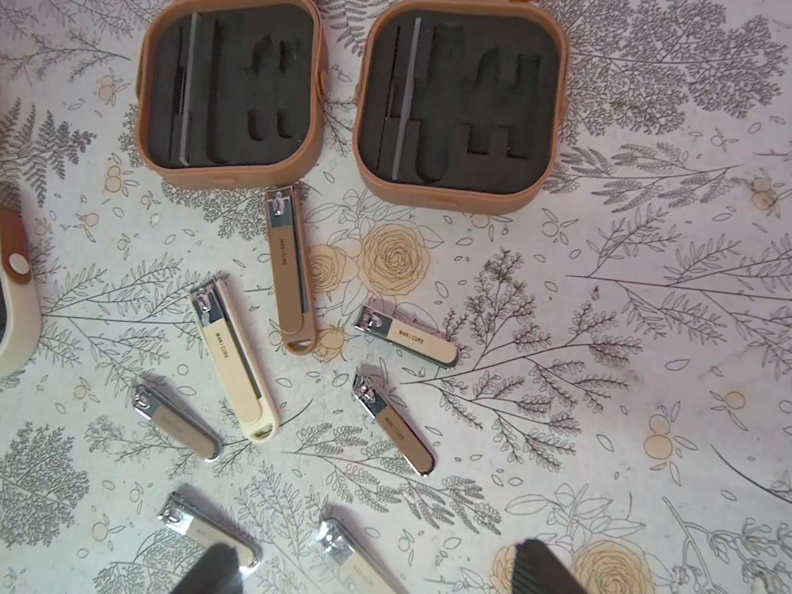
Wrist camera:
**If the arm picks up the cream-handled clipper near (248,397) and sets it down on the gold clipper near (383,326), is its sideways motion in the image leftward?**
no

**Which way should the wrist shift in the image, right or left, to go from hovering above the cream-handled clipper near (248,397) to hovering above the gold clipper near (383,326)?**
right

